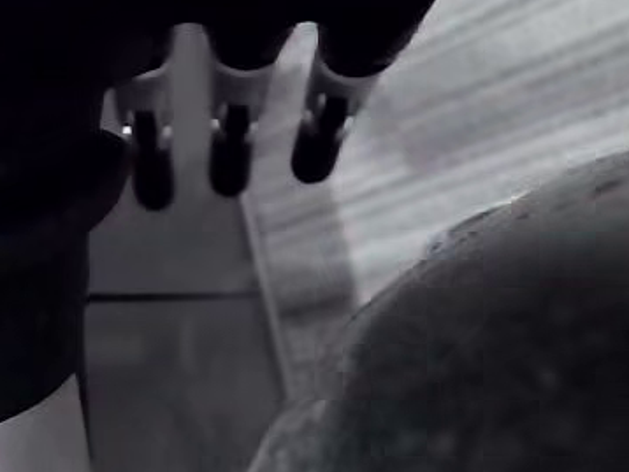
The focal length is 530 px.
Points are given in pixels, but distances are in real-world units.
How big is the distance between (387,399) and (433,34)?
58.1 cm

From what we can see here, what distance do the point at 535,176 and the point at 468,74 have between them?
0.128m

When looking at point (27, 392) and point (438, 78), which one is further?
point (438, 78)

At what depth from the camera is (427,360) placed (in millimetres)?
97

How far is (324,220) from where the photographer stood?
657 millimetres

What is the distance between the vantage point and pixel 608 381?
0.071 meters

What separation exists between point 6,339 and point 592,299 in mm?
79

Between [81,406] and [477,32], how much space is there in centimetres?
60.7

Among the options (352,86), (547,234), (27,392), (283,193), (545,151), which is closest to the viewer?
(27,392)

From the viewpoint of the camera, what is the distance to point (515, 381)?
0.251 feet

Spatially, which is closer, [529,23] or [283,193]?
[529,23]

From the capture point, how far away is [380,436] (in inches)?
3.57

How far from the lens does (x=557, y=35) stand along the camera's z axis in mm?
563

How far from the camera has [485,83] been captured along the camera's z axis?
589 mm

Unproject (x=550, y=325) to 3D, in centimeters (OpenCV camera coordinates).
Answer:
(3.4, 1.3, 8.1)

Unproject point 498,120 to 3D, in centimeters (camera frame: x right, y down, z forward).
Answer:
(18.4, -11.6, 58.2)

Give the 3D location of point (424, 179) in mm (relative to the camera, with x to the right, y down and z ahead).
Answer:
(118, -60, 609)

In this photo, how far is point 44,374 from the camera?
6.1cm

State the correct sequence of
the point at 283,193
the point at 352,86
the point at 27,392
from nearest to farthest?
the point at 27,392 < the point at 352,86 < the point at 283,193

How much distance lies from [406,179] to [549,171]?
0.452ft

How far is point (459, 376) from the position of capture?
8.3cm

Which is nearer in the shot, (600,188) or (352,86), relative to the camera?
(600,188)
